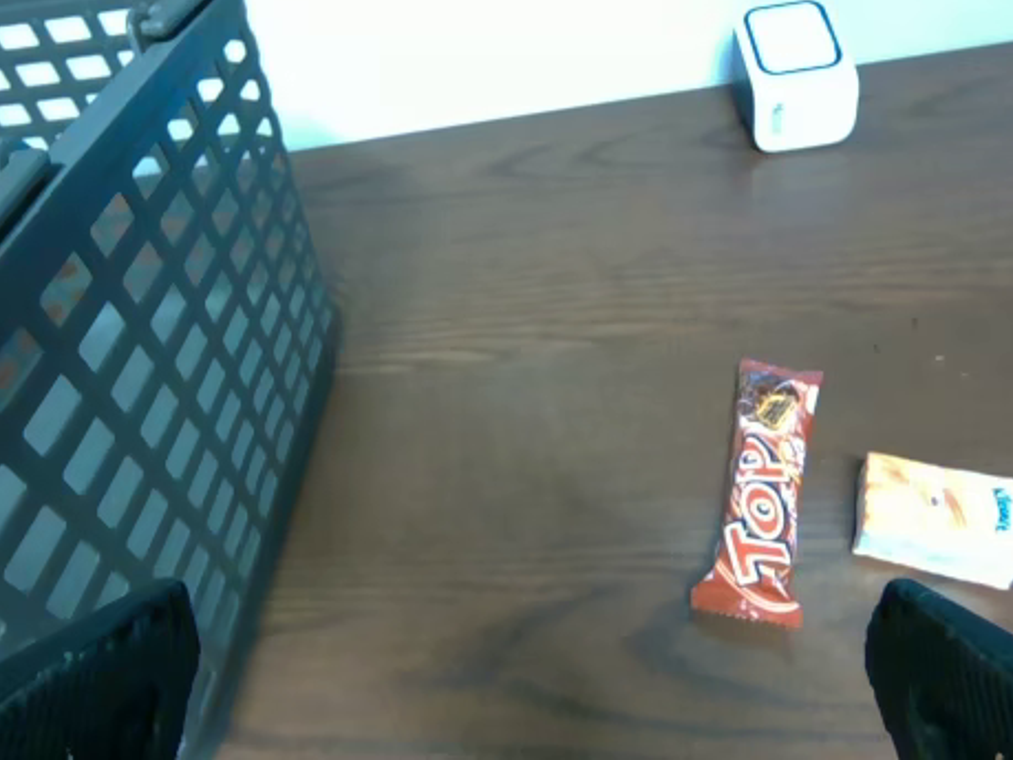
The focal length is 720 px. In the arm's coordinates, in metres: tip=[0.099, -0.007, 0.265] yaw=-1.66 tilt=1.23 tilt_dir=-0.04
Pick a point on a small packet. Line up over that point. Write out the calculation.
Small packet: pixel (744, 590)
Where the gripper would land: below the picture
Error right in the picture ≈ 0.077 m
Error up in the picture ≈ 0.127 m
Picture right, in the arm's axes = (cos(yaw), sin(yaw)) = (cos(-1.66), sin(-1.66)) = (-0.089, -0.996)
Picture up, in the arm's axes = (-sin(yaw), cos(yaw)) = (0.996, -0.089)
Move = error right * picture right + error up * picture up = 0.077 * (-0.089, -0.996) + 0.127 * (0.996, -0.089) = (0.120, -0.088) m
New position = tip + move = (0.099, -0.007) + (0.120, -0.088) = (0.219, -0.095) m
Distance to move = sqrt(0.120^2 + (-0.088)^2) = 0.149 m
Lined up already (within 0.02 m)? 0.149 >= 0.02, so no
